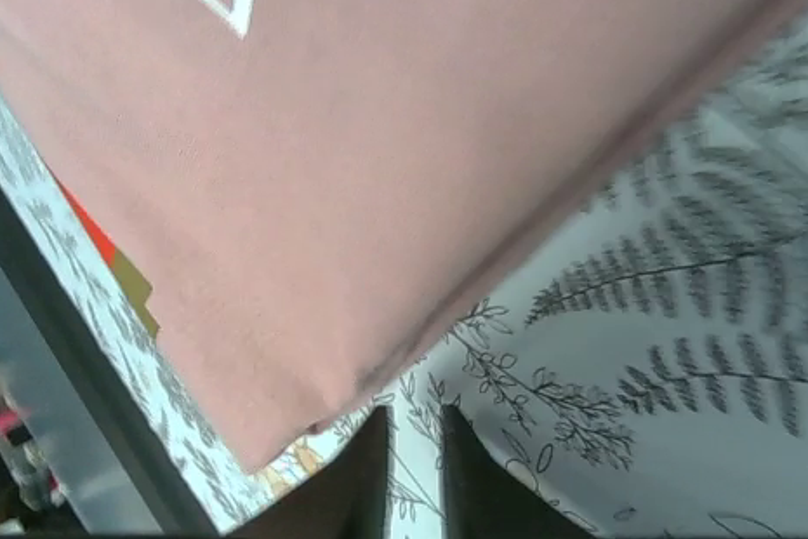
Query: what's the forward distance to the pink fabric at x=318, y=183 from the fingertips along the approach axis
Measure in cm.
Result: 1.5cm
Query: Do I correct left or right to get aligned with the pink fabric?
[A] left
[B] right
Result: A
